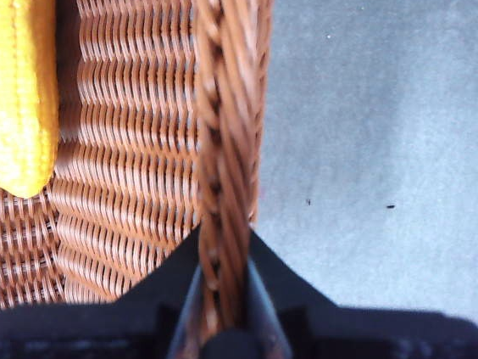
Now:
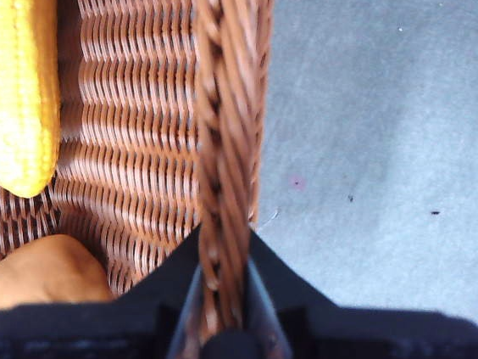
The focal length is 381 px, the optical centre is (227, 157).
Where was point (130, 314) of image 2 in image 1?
on the gripper
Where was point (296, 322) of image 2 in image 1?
on the gripper
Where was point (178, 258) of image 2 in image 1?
on the gripper
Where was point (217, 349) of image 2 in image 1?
on the gripper
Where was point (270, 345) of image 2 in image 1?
on the gripper
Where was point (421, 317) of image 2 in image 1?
on the gripper
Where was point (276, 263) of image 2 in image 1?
on the gripper
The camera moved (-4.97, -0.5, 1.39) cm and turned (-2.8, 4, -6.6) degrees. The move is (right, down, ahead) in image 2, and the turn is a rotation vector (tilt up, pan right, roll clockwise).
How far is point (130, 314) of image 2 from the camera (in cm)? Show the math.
In image 1: it moves with the camera, so can't triangulate
Estimated depth ≈ 5.6 cm
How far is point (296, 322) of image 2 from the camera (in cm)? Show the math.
In image 1: it moves with the camera, so can't triangulate
Estimated depth ≈ 5.6 cm
